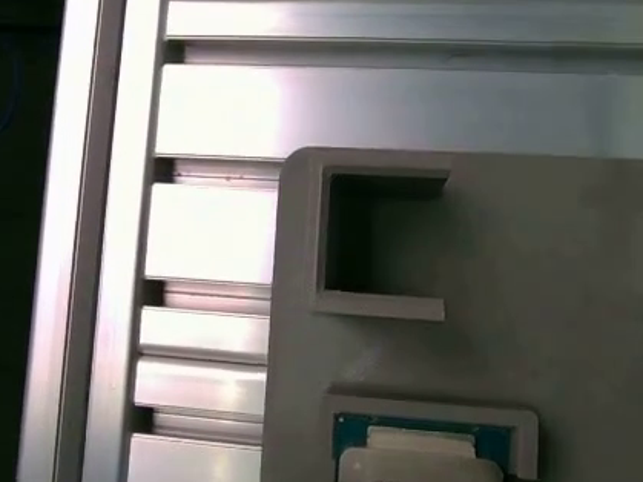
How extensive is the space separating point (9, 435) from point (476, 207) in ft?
3.935

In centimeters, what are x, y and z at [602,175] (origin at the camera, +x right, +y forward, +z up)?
(8.2, 17.8, 1.9)

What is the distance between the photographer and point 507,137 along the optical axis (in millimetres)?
184

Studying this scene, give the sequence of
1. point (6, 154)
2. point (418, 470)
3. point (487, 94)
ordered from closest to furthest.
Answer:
point (418, 470) < point (487, 94) < point (6, 154)

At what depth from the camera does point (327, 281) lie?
16.5 centimetres

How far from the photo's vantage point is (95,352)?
18.9 cm

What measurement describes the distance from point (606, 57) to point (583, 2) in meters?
0.019

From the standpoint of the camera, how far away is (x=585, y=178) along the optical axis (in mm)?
178

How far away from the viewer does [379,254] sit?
0.178 meters

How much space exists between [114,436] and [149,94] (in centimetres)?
10.6

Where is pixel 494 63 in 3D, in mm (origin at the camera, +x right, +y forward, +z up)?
(54, 187, 55)

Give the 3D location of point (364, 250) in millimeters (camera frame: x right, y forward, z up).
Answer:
(12, 178, -3)

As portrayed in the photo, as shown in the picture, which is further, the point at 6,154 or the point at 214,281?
the point at 6,154

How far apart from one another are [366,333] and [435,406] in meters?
0.027

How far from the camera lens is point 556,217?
179 mm

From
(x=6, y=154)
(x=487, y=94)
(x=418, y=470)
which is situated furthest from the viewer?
(x=6, y=154)

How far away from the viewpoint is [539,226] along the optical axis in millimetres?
179

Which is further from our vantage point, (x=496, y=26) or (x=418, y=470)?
(x=496, y=26)

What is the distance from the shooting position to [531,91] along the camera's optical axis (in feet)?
0.605

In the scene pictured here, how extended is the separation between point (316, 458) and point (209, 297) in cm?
5.8

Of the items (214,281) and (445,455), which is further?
(214,281)

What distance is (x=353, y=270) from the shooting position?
177mm

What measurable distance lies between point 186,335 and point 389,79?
3.95 inches
